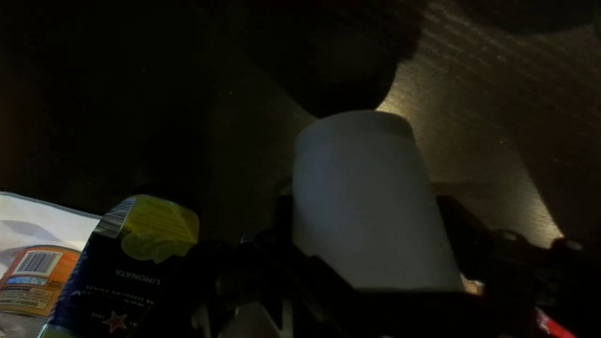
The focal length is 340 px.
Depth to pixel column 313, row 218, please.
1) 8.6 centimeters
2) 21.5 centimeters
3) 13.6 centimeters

3

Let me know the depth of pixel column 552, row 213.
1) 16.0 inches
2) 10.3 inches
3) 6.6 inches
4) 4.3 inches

2

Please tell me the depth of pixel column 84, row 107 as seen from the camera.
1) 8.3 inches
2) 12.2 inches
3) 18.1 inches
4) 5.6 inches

1

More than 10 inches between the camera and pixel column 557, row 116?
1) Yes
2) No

2

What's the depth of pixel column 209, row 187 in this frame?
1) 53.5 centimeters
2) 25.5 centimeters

2

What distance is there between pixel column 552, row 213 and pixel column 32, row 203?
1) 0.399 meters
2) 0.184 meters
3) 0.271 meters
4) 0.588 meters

1

